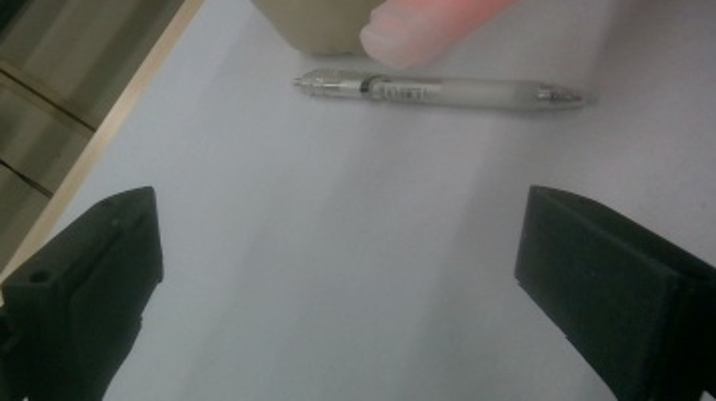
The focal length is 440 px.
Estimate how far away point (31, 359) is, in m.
0.063
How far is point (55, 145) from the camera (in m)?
1.361
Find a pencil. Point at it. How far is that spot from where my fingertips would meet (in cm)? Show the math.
Where the fingertips would meet: at (332, 209), depth: about 11.4 cm
Pencil: at (440, 93), depth: about 18.8 cm
Forward = object depth - fingertip depth = 18.8 - 11.4 = 7.4 cm
Right of the fingertips: about 5.3 cm
Down from the fingertips: about -4.5 cm
Total distance = sqrt(forward^2 + right^2 + down^2) = sqrt(7.4^2 + 5.3^2 + (-4.5)^2) = 10.2 cm
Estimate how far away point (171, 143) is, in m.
0.317
